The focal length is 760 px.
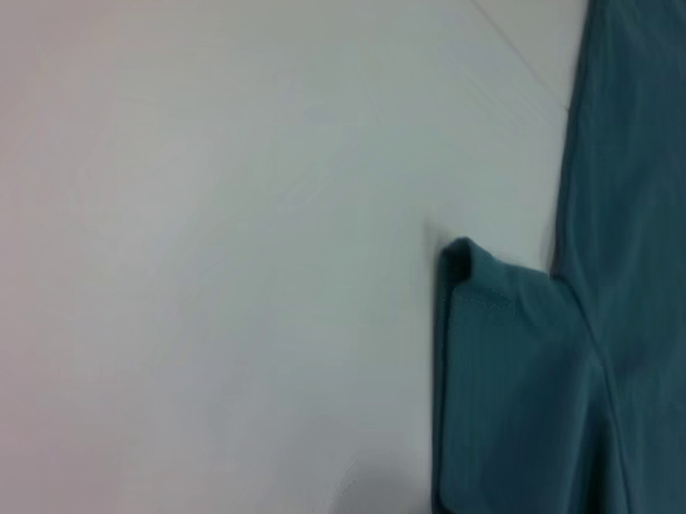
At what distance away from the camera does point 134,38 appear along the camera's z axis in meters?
0.222

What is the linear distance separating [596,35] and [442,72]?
0.180 m

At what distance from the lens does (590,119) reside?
0.426 metres

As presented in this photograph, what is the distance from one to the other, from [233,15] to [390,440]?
0.147 metres

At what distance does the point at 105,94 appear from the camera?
0.684ft

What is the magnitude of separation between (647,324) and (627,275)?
0.027 meters

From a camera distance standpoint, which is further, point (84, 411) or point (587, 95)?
point (587, 95)

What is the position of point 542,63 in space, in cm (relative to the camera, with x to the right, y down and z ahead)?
(10.7, -10.4, 41.5)

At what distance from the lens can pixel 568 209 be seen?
0.370m

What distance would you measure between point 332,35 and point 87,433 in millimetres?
178

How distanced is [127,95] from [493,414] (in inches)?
6.52

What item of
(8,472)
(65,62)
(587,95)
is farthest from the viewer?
(587,95)

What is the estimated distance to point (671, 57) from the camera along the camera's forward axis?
554 mm

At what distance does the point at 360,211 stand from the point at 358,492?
0.314ft

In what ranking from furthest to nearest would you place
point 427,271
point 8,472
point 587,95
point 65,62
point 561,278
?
point 587,95
point 561,278
point 427,271
point 65,62
point 8,472

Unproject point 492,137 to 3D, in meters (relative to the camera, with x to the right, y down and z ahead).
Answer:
(0.068, -0.055, 0.351)

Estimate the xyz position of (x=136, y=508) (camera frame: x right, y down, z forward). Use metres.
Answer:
(-0.047, 0.058, 0.175)

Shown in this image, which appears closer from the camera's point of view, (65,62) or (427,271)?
(65,62)

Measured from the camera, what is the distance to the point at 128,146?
0.208 m

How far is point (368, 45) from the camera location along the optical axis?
0.305m

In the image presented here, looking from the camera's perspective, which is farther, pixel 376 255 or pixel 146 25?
pixel 376 255

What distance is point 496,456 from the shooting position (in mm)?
269

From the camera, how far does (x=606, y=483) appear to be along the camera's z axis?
30.2 centimetres
